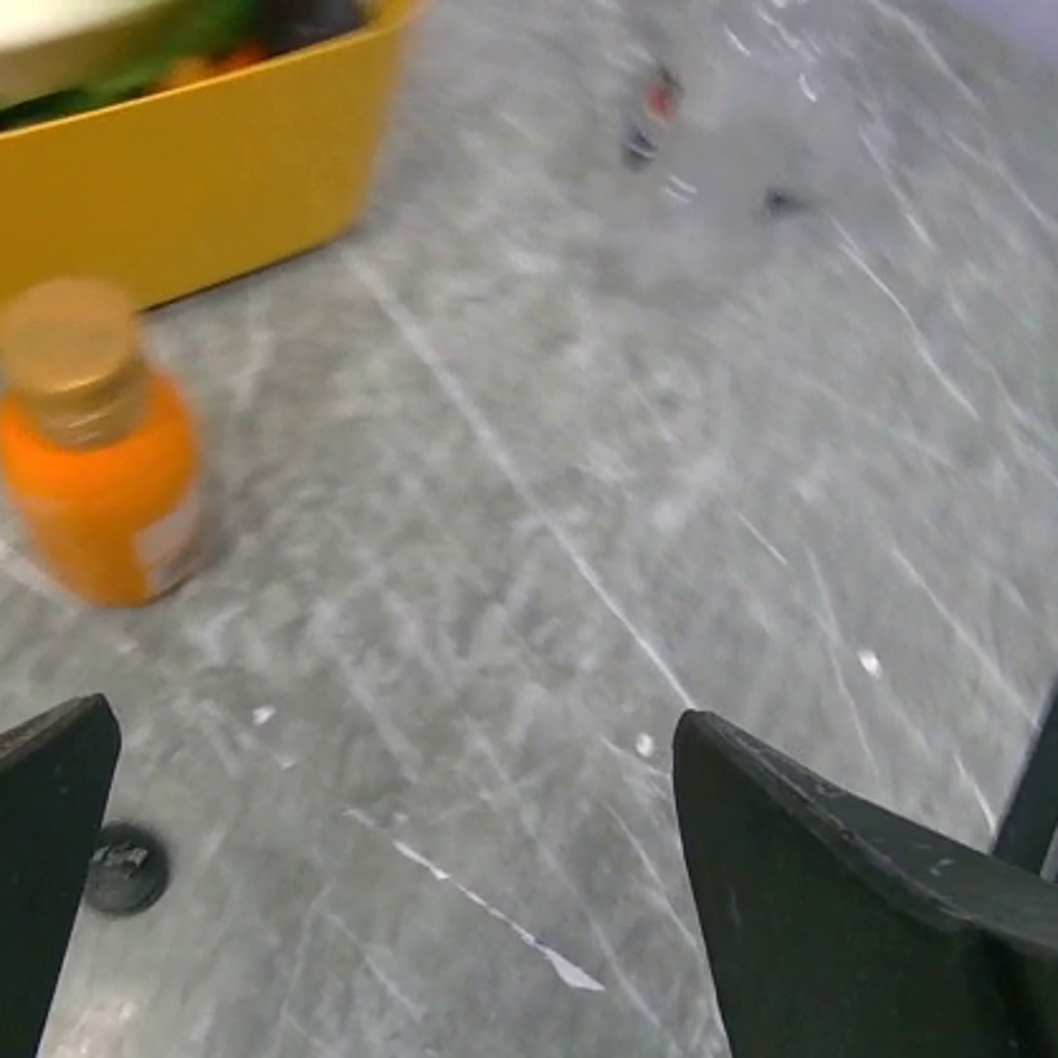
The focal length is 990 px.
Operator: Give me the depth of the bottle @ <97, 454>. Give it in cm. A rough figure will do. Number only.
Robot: 29
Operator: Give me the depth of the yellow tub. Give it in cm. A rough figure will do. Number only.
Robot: 35
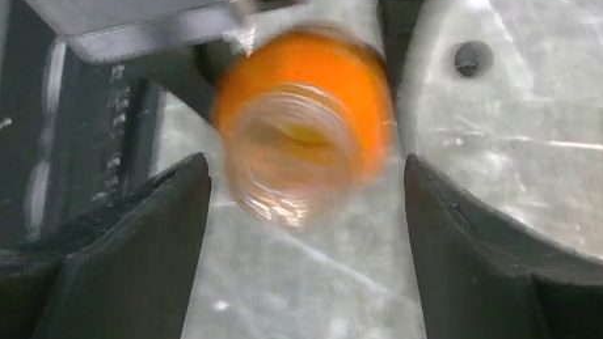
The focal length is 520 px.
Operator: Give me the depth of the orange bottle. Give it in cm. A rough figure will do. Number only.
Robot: 16
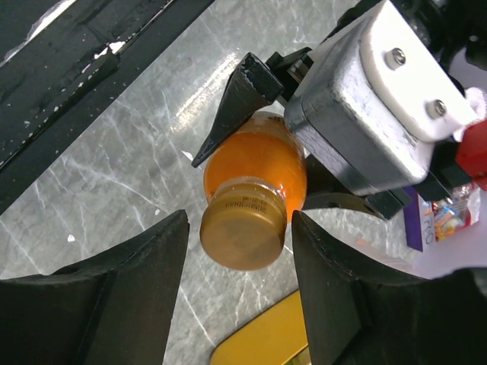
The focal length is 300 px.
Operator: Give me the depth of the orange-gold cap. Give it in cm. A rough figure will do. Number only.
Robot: 13
